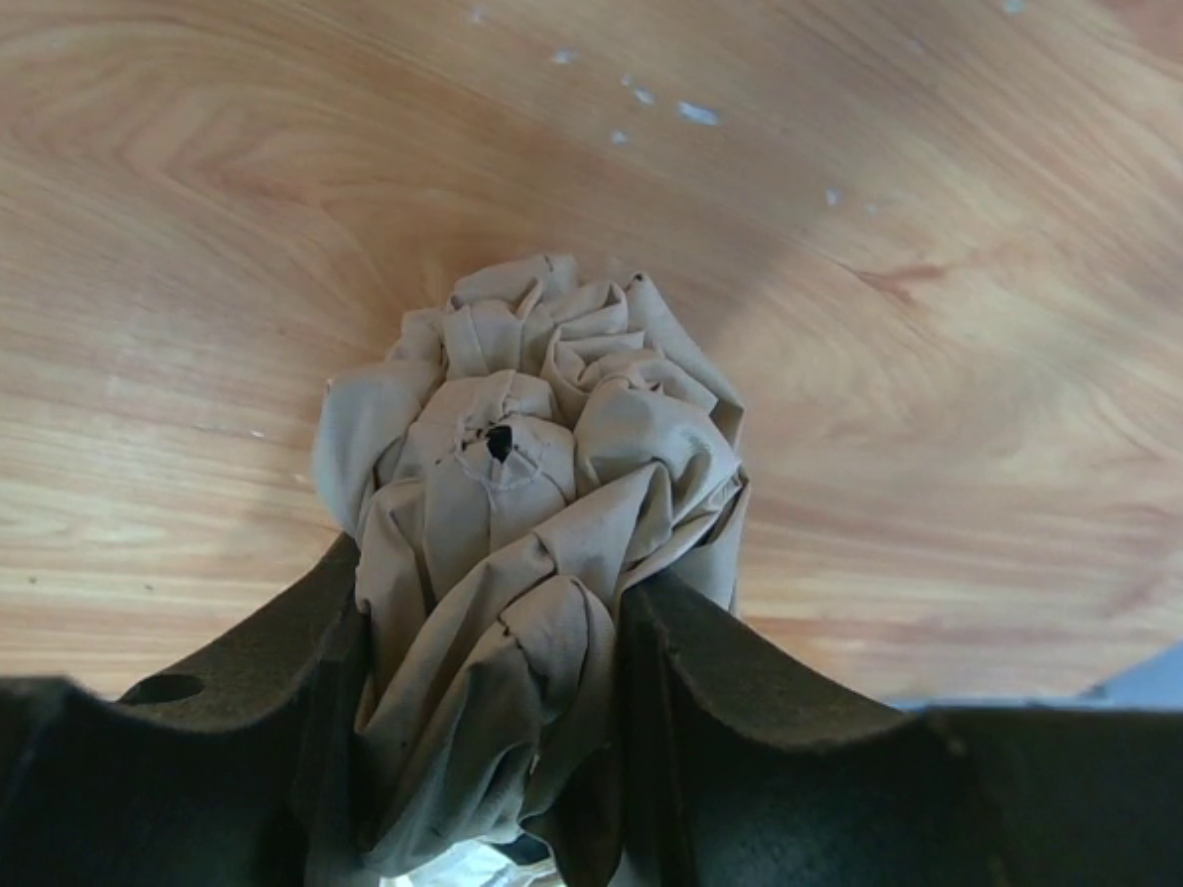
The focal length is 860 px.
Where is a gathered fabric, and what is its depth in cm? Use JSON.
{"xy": [532, 475], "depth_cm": 10.4}
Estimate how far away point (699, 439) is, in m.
0.110
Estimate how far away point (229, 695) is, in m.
0.071
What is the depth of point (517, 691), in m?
0.095
